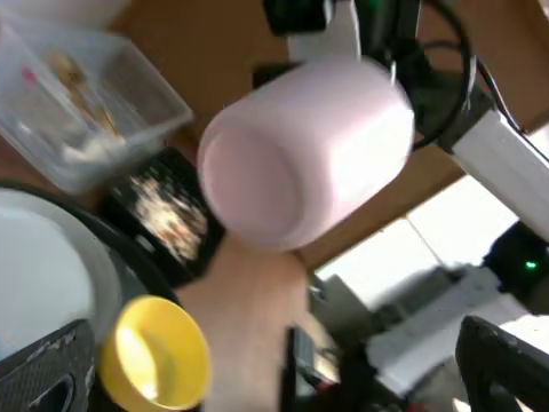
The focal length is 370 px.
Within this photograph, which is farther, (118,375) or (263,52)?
(263,52)

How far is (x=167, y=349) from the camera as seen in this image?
43.4cm

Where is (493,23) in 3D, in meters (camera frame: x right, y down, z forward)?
(0.479, -0.399, 0.798)

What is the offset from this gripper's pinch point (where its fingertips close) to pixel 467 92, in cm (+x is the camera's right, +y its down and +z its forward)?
(16.2, -13.0, 21.3)

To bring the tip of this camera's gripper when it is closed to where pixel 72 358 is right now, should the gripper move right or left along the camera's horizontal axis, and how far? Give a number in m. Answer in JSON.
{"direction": "left", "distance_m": 0.047}

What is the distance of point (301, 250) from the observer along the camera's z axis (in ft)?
3.466

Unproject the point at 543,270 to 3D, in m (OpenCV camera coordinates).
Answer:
(0.291, 0.070, 0.393)

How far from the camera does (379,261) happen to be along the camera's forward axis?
9.640ft

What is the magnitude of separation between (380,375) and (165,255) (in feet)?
1.116

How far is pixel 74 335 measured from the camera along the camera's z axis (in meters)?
0.086

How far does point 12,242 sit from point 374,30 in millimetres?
392

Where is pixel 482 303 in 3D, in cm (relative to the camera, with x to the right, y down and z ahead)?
(24.9, 11.7, 43.8)

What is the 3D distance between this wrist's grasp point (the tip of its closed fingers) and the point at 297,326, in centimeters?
68.2

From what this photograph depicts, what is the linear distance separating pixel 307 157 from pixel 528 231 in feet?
1.358

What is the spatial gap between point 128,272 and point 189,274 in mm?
111

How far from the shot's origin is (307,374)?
24.89 inches

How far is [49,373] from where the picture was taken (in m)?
0.077

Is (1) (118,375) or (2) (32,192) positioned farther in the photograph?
(2) (32,192)

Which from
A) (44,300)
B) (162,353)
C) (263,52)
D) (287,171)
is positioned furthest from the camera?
(263,52)

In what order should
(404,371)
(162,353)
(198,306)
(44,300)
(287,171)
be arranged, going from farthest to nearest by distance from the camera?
(198,306) → (404,371) → (162,353) → (44,300) → (287,171)

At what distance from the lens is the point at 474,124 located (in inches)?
13.10

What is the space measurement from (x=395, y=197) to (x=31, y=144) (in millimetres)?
805

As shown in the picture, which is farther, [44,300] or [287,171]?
[44,300]

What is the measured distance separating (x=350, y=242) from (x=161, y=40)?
2.293 feet

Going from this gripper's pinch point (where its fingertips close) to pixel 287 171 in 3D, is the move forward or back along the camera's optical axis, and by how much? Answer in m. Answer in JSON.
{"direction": "forward", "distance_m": 0.042}

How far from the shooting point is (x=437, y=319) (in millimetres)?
470

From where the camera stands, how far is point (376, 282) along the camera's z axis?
2984 mm
